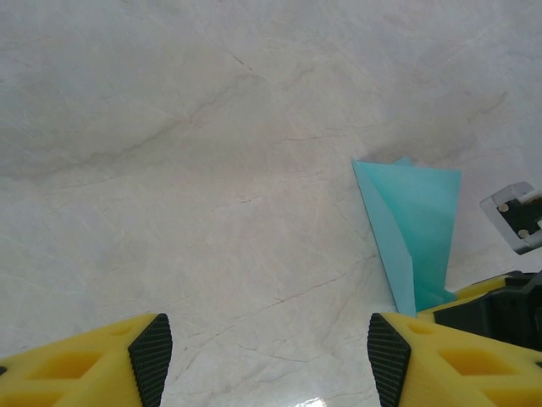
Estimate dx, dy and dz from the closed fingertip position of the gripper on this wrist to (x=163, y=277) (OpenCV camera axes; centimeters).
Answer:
(-7.0, 1.4, 12.9)

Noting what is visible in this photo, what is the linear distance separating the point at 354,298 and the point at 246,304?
95 millimetres

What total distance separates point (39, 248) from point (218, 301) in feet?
0.383

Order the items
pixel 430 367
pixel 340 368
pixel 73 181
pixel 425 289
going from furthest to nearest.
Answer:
pixel 425 289
pixel 340 368
pixel 73 181
pixel 430 367

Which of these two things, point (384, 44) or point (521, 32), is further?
point (521, 32)

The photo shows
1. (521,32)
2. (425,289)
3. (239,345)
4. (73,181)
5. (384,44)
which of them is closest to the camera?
(73,181)

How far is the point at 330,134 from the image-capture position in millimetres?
293

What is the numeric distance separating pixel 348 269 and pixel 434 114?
0.198 metres

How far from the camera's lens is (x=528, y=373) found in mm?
58

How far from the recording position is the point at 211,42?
0.261 metres

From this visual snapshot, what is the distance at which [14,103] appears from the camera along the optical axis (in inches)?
8.02

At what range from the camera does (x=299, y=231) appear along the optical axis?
26.7 centimetres

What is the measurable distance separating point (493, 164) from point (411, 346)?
390 mm

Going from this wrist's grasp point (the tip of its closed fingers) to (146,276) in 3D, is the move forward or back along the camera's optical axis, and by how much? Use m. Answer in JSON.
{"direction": "forward", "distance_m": 0.125}

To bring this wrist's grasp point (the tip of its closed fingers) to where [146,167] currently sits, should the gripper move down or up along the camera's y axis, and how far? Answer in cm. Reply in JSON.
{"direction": "up", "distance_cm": 6.1}

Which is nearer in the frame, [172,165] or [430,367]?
[430,367]

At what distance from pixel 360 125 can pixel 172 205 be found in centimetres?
18.5

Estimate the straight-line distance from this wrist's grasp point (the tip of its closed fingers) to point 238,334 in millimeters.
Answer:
155

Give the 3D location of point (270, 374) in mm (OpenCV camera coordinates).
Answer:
(3, 123, 240)

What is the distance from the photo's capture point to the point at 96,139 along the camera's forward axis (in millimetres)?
219

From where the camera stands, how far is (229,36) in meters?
0.268

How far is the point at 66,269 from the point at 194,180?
0.323 feet

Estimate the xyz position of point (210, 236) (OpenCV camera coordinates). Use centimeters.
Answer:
(-4.0, 2.3, 23.9)

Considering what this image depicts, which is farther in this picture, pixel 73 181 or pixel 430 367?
pixel 73 181

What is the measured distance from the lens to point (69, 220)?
0.206 m

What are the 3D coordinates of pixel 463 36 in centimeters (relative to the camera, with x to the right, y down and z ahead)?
(23.4, -19.8, 38.9)

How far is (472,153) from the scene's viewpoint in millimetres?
364
